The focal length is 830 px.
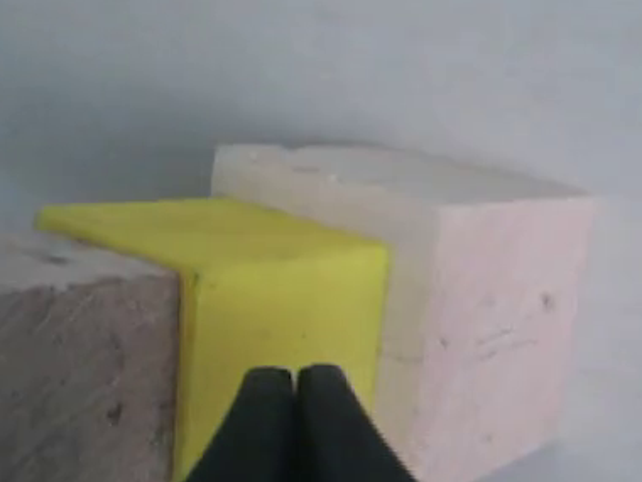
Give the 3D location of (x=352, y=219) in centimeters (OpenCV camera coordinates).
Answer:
(0.8, -0.5, 20.7)

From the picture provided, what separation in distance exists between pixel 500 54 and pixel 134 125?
0.202 m

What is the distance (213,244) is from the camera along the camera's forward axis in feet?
0.587

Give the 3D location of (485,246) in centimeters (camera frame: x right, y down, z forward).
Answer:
(4.1, 0.1, 21.0)

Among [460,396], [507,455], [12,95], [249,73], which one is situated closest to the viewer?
[460,396]

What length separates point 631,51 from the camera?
237 mm

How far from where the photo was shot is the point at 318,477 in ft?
0.292

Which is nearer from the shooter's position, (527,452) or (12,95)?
(527,452)

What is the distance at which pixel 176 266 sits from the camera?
0.161 metres

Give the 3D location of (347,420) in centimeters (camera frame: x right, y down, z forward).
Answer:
(0.3, 2.1, 10.0)

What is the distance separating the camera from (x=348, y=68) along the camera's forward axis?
307mm

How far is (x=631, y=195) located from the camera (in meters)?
0.241

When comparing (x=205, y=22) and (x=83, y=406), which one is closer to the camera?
(x=83, y=406)

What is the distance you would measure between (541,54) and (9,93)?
34.4cm

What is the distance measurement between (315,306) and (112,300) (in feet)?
0.169

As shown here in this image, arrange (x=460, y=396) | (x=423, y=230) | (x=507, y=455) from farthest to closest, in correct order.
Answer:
1. (x=507, y=455)
2. (x=460, y=396)
3. (x=423, y=230)

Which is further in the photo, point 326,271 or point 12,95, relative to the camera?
point 12,95

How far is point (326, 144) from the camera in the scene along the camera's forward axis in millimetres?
317

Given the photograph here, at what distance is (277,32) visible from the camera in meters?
0.330

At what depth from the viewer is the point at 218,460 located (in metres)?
0.091

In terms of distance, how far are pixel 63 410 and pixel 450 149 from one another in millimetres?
172

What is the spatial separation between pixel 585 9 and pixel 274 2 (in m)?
0.131

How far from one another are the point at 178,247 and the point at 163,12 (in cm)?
23.6
